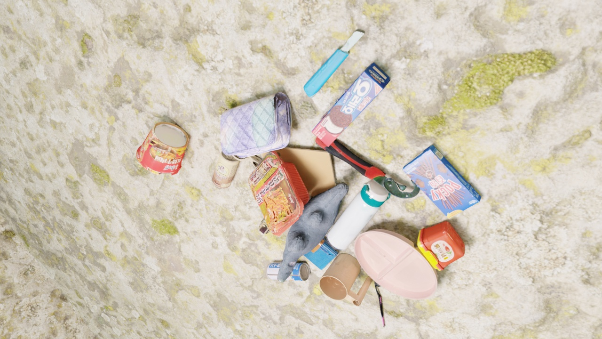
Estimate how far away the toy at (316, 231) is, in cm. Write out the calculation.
Endpoints: (344, 182), (277, 278)
True size ≈ 30.3 cm
Size in pixels = √((344 − 277)² + (278 − 182)²) = 117 px
Focal length ≈ 430 px
Depth = focal length × true size / size in pixels = 430 × 30.3 / 117 = 111.4 cm
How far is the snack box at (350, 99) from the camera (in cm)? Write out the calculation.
Endpoints: (382, 70), (318, 138)
True size ≈ 20.7 cm
Size in pixels = √((382 − 318)² + (138 − 70)²) = 93 px
Depth = focal length × true size / size in pixels = 430 × 20.7 / 93 = 95.7 cm
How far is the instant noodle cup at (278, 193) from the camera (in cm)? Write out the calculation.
Endpoints: (275, 152), (276, 235)
True size ≈ 21.6 cm
Size in pixels = √((276 − 275)² + (235 − 152)²) = 83 px
Depth = focal length × true size / size in pixels = 430 × 21.6 / 83 = 111.9 cm
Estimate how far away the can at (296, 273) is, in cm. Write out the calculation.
Endpoints: (266, 271), (310, 271)
True size ≈ 13.5 cm
Size in pixels = 310 − 266 = 44 px
Depth = focal length × true size / size in pixels = 430 × 13.5 / 44 = 131.9 cm
